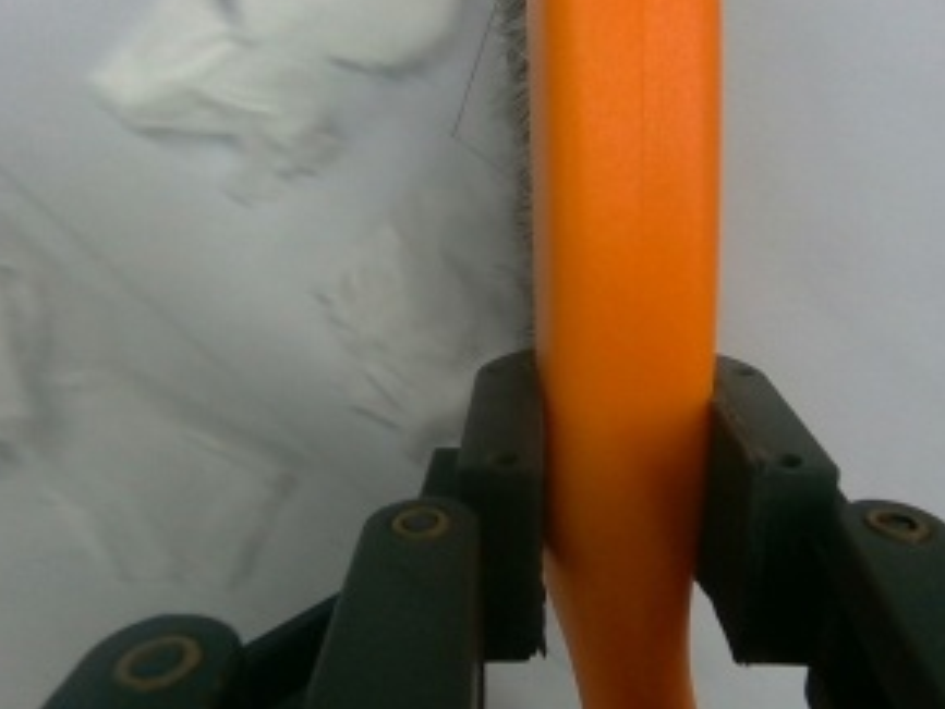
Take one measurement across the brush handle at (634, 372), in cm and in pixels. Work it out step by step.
True span: about 2.1 cm
Edge pixels: (541, 372), (711, 372)
Span in the image = 711 - 541 = 170 px
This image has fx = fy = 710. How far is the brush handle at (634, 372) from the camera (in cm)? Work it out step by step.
Depth = focal length * true span / span in the image = 710 * 2.1 / 170 = 8.8 cm
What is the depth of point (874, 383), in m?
0.170
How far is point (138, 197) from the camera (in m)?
0.154
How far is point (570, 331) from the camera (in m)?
0.087
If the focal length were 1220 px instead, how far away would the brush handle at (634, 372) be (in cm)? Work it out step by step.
Depth = focal length * true span / span in the image = 1220 * 2.1 / 170 = 15.1 cm
